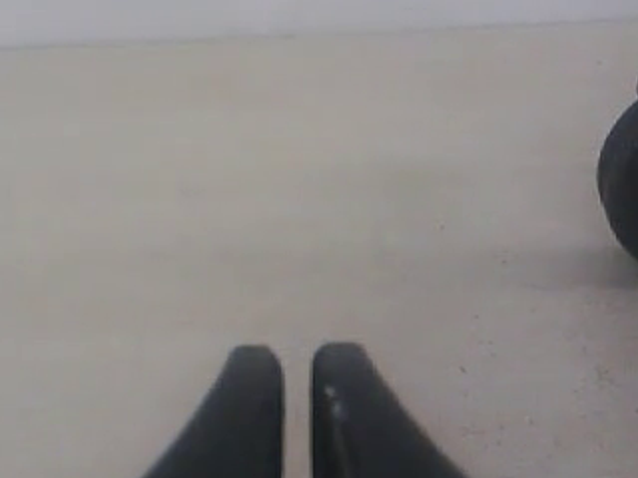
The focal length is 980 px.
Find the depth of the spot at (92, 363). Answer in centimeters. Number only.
38.1

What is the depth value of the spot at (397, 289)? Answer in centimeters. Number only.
41.5

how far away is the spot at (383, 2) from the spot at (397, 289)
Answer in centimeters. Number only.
25.5

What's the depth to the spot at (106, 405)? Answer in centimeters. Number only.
36.4

